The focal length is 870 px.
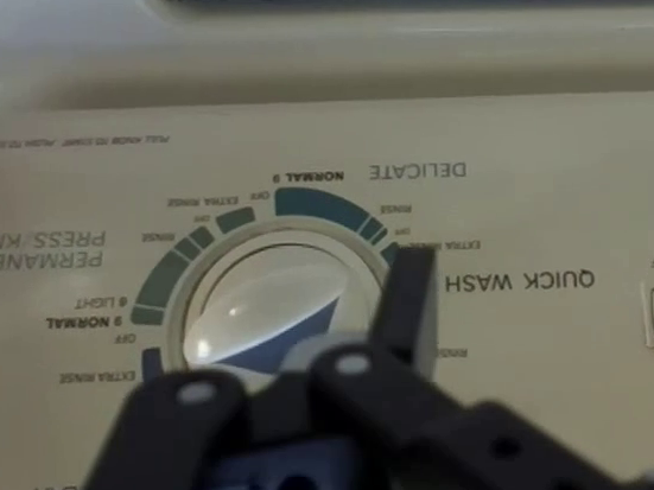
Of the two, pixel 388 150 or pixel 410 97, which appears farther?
pixel 410 97

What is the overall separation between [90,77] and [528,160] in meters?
0.169

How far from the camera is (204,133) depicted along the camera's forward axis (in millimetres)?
311

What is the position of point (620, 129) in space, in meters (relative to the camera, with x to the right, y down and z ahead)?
(0.099, -0.039, 0.284)

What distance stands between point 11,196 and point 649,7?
230 millimetres

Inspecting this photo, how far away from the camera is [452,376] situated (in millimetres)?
268

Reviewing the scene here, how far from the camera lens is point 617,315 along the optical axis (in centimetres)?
26.3

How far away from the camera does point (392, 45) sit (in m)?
0.321

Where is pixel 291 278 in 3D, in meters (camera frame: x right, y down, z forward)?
(-0.009, 0.009, 0.259)

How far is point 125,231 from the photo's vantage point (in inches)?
11.92

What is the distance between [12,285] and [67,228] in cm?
2.4

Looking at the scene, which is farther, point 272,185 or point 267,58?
point 267,58

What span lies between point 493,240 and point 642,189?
53 mm

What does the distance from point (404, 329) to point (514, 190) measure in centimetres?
16.5

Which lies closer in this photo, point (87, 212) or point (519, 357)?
point (519, 357)

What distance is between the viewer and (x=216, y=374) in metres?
0.118

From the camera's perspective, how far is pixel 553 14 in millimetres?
305

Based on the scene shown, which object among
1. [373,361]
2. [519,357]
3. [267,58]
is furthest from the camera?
[267,58]

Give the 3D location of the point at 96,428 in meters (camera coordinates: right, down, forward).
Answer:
(-0.067, 0.055, 0.286)

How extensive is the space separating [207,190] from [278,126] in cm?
3.2

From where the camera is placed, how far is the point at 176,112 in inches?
12.56

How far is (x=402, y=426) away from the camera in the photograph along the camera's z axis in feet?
0.328

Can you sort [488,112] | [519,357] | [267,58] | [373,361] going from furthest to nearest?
1. [267,58]
2. [488,112]
3. [519,357]
4. [373,361]
